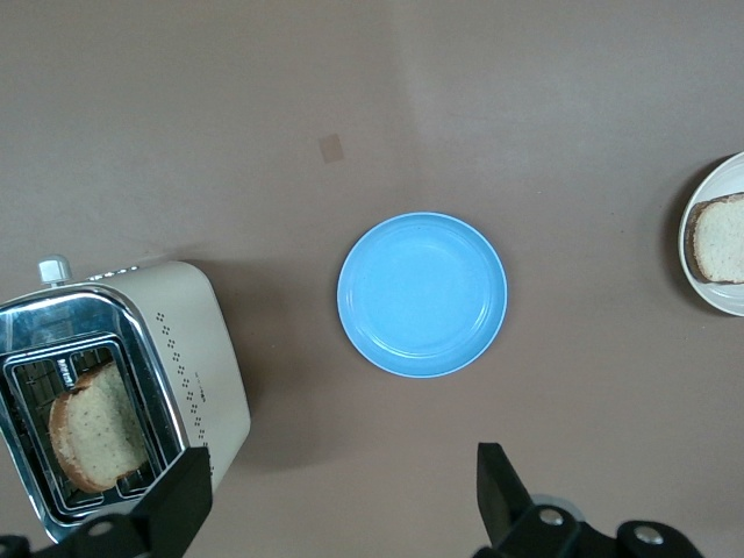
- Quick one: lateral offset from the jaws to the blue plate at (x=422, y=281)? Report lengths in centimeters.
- Right by 6.6 centimeters
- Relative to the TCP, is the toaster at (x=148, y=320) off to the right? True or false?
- False
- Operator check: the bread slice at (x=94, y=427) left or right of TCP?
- Left
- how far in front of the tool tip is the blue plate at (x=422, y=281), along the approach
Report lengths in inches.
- 15.1 inches
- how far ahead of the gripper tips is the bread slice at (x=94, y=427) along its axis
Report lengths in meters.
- 0.199 meters
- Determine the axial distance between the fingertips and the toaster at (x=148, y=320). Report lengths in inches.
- 8.9 inches
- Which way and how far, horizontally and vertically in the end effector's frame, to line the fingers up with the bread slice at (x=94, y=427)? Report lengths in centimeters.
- Left by 22.3 centimeters and down by 7.4 centimeters
